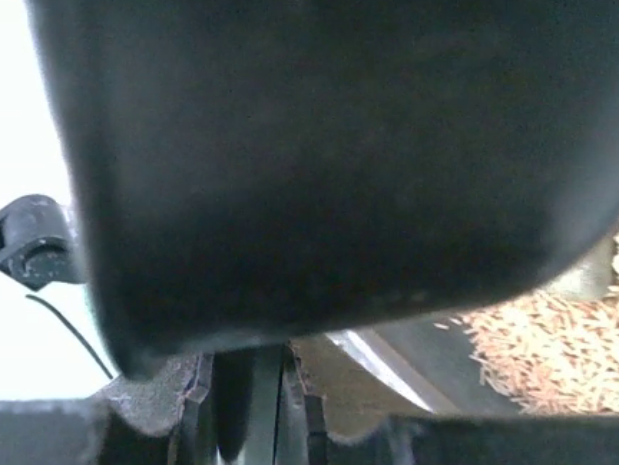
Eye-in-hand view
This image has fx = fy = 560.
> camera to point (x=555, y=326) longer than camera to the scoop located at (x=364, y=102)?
Yes
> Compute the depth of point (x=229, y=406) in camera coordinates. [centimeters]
Around 10.5 centimeters.
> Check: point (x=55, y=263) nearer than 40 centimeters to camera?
No
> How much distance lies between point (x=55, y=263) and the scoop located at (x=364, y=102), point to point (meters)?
That's roughly 0.547 meters.
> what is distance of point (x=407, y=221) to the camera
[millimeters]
About 64 millimeters.
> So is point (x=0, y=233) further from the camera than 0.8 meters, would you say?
No
